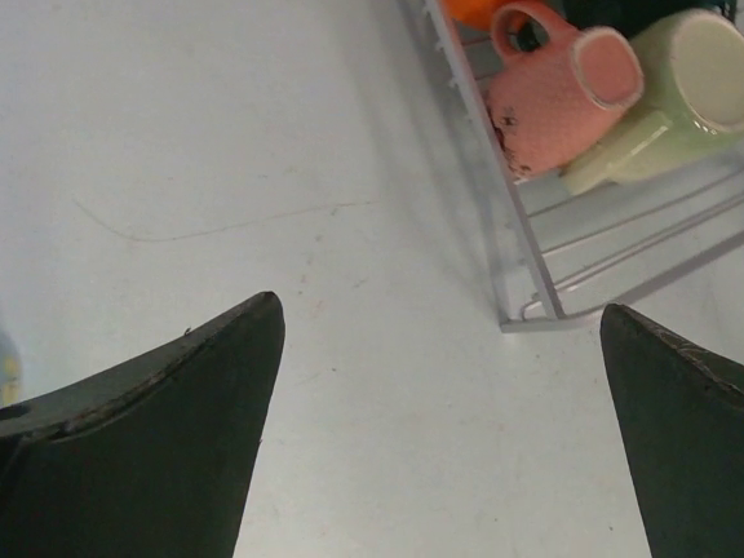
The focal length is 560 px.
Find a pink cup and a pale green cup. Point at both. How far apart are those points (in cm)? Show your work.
Pink cup: at (565, 89), depth ≈ 27.9 cm
Pale green cup: at (690, 118), depth ≈ 30.1 cm
Offset across the image ≈ 7.4 cm
Depth offset = 30.1 - 27.9 = 2.2 cm
Total distance = √(offset across the image² + depth offset²) = √(7.4² + 2.2²) = 7.7 cm
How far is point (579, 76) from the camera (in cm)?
27.2
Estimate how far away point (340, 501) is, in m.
0.329
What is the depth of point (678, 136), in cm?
31.1
